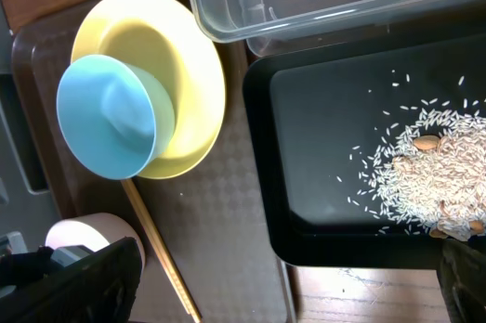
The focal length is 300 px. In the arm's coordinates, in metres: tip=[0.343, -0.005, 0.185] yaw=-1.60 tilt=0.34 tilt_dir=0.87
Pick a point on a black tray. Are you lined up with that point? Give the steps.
Black tray: at (313, 108)
Going straight down, the gripper lands at: (343, 148)
Offset right in the picture ≈ -0.028 m
Offset up in the picture ≈ 0.036 m
Picture right, in the arm's axes = (cos(yaw), sin(yaw)) = (cos(-1.60), sin(-1.60)) = (-0.029, -1.000)
Picture up, in the arm's axes = (-sin(yaw), cos(yaw)) = (1.000, -0.029)
Move = offset right · picture right + offset up · picture up = -0.028 · (-0.029, -1.000) + 0.036 · (1.000, -0.029) = (0.037, 0.027) m
Goal = tip + move = (0.343, -0.005) + (0.037, 0.027) = (0.380, 0.022) m
Length of the move = √(0.037² + 0.027²) = 0.046 m
Lined up (within 0.02 m)? 0.046 ≥ 0.02, so no
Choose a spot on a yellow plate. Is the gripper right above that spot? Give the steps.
Yellow plate: at (137, 29)
Going straight down, the gripper lands at: (343, 148)
Offset right in the picture ≈ -0.209 m
Offset up in the picture ≈ 0.113 m
Picture right, in the arm's axes = (cos(yaw), sin(yaw)) = (cos(-1.60), sin(-1.60)) = (-0.029, -1.000)
Picture up, in the arm's axes = (-sin(yaw), cos(yaw)) = (1.000, -0.029)
Move = offset right · picture right + offset up · picture up = -0.209 · (-0.029, -1.000) + 0.113 · (1.000, -0.029) = (0.119, 0.206) m
Goal = tip + move = (0.343, -0.005) + (0.119, 0.206) = (0.462, 0.201) m
Length of the move = √(0.119² + 0.206²) = 0.238 m
Lined up (within 0.02 m)? 0.238 ≥ 0.02, so no
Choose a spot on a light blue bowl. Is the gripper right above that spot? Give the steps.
Light blue bowl: at (115, 113)
Going straight down, the gripper lands at: (343, 148)
Offset right in the picture ≈ -0.253 m
Offset up in the picture ≈ 0.027 m
Picture right, in the arm's axes = (cos(yaw), sin(yaw)) = (cos(-1.60), sin(-1.60)) = (-0.029, -1.000)
Picture up, in the arm's axes = (-sin(yaw), cos(yaw)) = (1.000, -0.029)
Move = offset right · picture right + offset up · picture up = -0.253 · (-0.029, -1.000) + 0.027 · (1.000, -0.029) = (0.034, 0.252) m
Goal = tip + move = (0.343, -0.005) + (0.034, 0.252) = (0.377, 0.247) m
Length of the move = √(0.034² + 0.252²) = 0.254 m
Lined up (within 0.02 m)? 0.254 ≥ 0.02, so no
